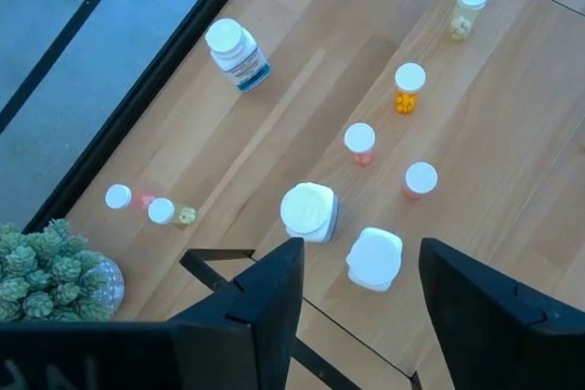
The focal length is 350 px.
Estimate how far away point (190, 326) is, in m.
0.043
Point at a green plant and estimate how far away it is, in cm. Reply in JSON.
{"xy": [39, 277], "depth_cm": 31.9}
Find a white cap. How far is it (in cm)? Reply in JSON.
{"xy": [410, 75], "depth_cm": 31.1}
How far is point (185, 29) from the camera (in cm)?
45.8
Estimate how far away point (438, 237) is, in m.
0.347
